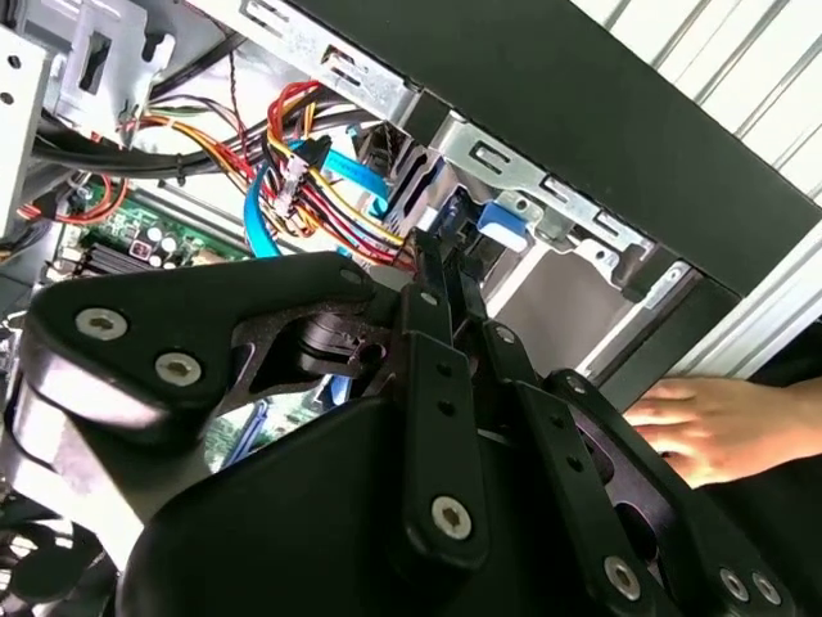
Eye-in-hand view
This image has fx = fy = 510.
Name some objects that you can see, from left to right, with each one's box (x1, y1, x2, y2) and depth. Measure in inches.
- black cable: [0, 219, 51, 262]; 11.5 in
- silver metal bracket: [17, 0, 176, 147]; 8.7 in
- black cable: [32, 109, 372, 179]; 8.7 in
- green circuit board: [80, 186, 249, 267]; 12.0 in
- black cable: [150, 32, 247, 100]; 10.5 in
- silver metal bracket: [189, 0, 420, 126]; 5.0 in
- silver metal bracket: [430, 113, 654, 252]; 6.0 in
- silver metal bracket: [573, 239, 620, 285]; 7.1 in

